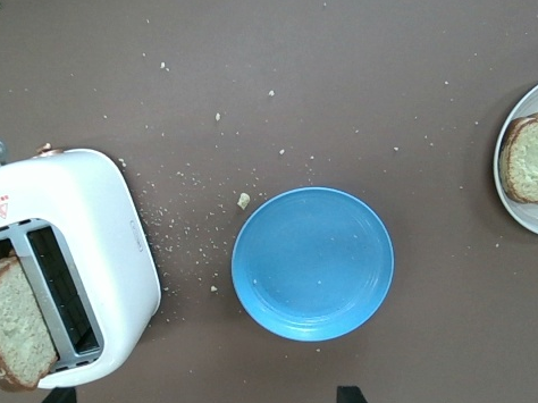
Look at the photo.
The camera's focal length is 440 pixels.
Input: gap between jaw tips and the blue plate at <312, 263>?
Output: The fingertips are 0.406 m from the blue plate at <312, 263>.
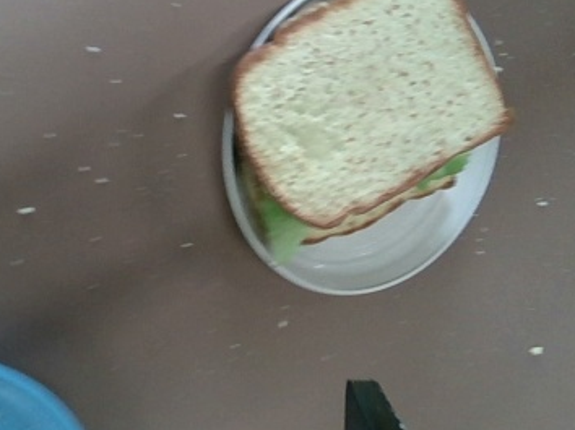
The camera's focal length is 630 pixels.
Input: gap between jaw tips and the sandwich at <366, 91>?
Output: The fingertips are 0.217 m from the sandwich at <366, 91>.
